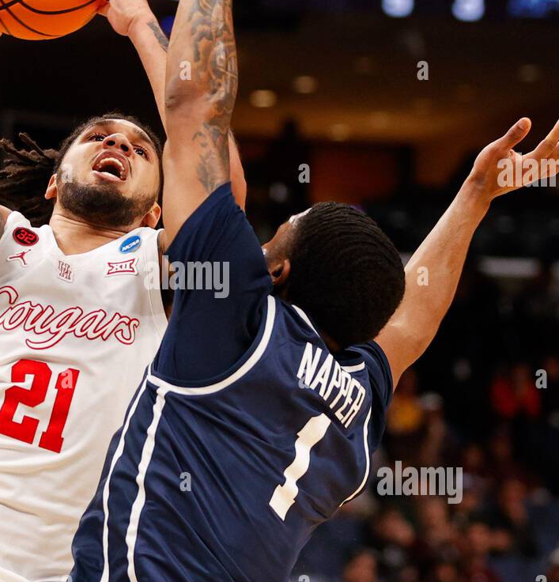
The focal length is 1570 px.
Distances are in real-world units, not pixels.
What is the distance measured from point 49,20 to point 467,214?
1138 mm

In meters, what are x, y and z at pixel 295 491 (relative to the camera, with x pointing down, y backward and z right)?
(0.38, -3.00, 0.03)

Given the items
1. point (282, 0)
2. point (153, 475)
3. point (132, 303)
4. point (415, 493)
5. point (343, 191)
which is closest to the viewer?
point (153, 475)

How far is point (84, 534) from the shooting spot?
2971mm

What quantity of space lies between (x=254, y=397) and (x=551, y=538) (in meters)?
9.53

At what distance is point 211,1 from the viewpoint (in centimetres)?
308

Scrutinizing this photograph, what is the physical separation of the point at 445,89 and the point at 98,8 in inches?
610

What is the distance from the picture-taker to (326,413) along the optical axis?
9.98 ft

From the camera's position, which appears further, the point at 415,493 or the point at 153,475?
the point at 415,493

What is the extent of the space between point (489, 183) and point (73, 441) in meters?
1.24

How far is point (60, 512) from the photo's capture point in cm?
345

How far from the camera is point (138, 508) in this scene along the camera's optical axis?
9.50ft

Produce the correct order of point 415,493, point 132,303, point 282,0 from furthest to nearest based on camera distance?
point 282,0, point 415,493, point 132,303

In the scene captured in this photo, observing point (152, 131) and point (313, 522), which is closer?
point (313, 522)

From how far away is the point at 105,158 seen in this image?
371 centimetres

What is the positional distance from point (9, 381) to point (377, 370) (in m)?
0.83

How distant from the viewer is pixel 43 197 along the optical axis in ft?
13.8

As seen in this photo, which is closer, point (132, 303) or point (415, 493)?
point (132, 303)

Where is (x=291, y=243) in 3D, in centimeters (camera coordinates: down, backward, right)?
(-9, -314, 2)

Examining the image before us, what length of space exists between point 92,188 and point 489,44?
1376 cm

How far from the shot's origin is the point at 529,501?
12451 mm

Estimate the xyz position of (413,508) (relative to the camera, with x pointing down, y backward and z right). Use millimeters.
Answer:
(1536, -11101, 940)

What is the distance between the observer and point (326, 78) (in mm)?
18320
